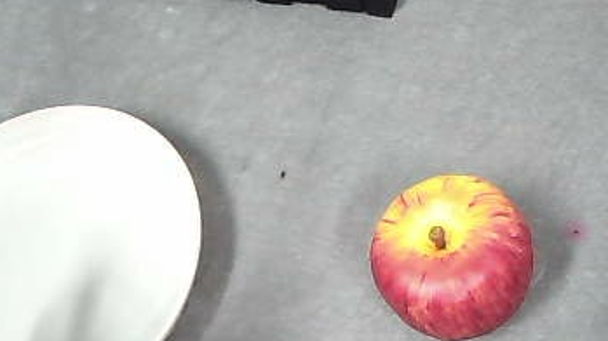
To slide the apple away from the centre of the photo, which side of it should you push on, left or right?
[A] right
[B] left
B
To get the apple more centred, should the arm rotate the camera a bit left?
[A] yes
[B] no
B
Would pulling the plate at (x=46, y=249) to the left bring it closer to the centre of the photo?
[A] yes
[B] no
B
